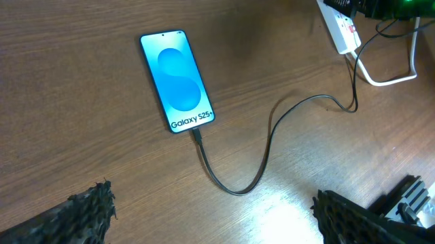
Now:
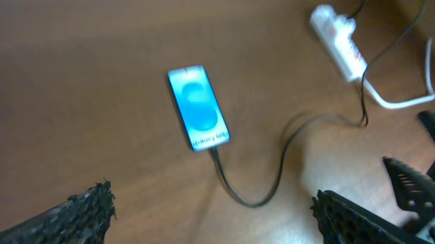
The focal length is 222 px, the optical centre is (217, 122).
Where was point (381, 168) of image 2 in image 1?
[363, 147]
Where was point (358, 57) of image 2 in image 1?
[352, 31]
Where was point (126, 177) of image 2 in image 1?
[91, 167]
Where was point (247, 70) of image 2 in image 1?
[235, 39]
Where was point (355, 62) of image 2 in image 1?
[350, 36]
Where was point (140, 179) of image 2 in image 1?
[109, 168]
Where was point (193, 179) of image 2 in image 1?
[172, 166]
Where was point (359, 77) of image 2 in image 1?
[352, 53]
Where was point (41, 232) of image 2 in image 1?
on the gripper
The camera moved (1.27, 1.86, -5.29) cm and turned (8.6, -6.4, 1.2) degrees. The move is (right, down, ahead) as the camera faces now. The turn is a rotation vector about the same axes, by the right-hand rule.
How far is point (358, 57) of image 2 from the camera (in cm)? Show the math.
In image 1: (352, 31)
Lens distortion: small
Without the rotation = (352, 31) rotated by (-8.6, 6.4, -1.2) degrees = (379, 60)
Parallax in x = 379 - 358 = 21 px
Pixels from centre = 379 - 217 = 162 px
Depth = (focal length * move right - pixels from centre * move ahead) / parallax = (222 * 1.27 - 162 * (-5.29)) / 21 = (281.94 - (-856.98)) / 21 = 1138.92 / 21 = 54.2 cm
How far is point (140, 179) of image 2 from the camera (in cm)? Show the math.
In image 1: (109, 168)
Lens distortion: small
Without the rotation = (109, 168) rotated by (-8.6, 6.4, -1.2) degrees = (136, 203)
Parallax in y = 203 - 179 = 24 px
Pixels from centre = 203 - 122 = 81 px
Depth = (focal length * move down - pixels from centre * move ahead) / parallax = (222 * 1.86 - 81 * (-5.29)) / 24 = (412.92 - (-428.49)) / 24 = 841.41 / 24 = 35.1 cm
